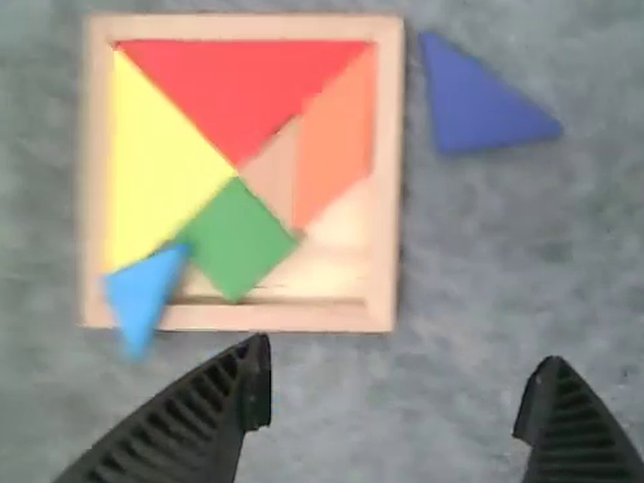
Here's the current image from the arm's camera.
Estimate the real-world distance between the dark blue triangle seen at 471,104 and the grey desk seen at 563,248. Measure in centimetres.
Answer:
about 7 cm
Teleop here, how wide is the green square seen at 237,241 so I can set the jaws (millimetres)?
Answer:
about 37 mm
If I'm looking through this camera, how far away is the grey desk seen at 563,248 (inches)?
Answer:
about 9 in
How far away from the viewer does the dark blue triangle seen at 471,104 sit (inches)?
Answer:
about 9 in
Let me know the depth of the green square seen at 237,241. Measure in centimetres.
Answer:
about 25 cm
